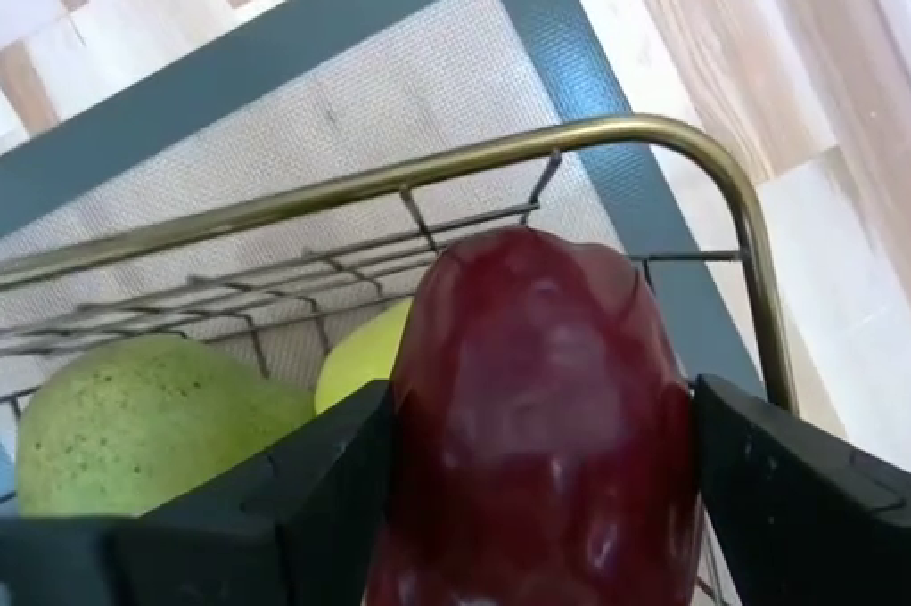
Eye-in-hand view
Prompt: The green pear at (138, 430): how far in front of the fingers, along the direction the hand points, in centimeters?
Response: 3.5 cm.

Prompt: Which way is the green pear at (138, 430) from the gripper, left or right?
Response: Left.

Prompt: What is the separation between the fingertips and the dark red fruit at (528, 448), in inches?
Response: 0.8 in.

